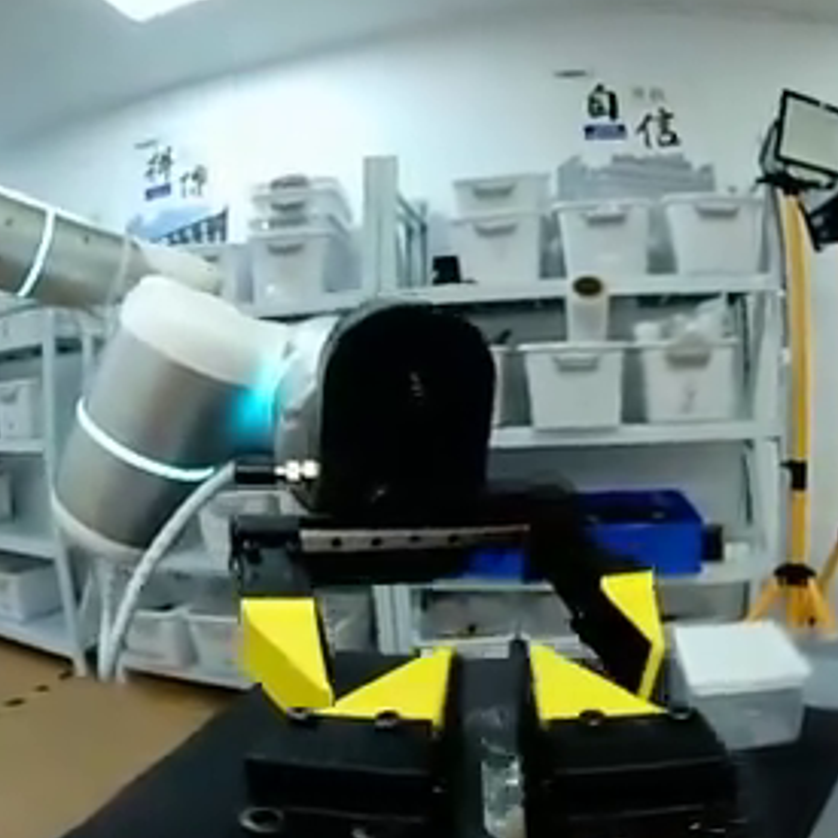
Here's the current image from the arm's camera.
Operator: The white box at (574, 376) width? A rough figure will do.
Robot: Approx. 25 centimetres.
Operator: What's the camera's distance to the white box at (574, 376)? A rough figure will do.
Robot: Approx. 171 centimetres.
